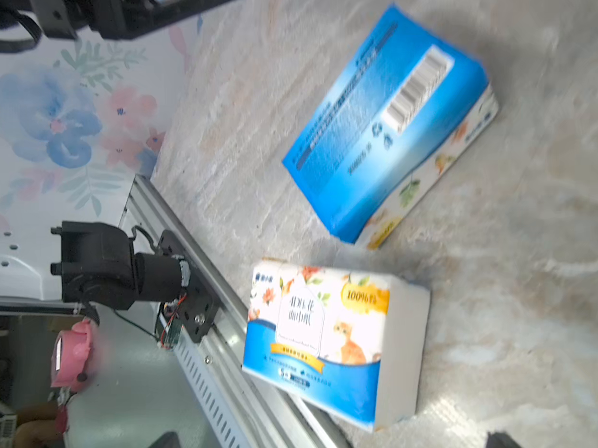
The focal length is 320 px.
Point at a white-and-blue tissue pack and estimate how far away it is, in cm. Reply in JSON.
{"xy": [409, 103], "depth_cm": 21.4}
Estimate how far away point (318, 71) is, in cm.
36.6
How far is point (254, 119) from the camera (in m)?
0.431
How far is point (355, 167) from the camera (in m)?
0.234
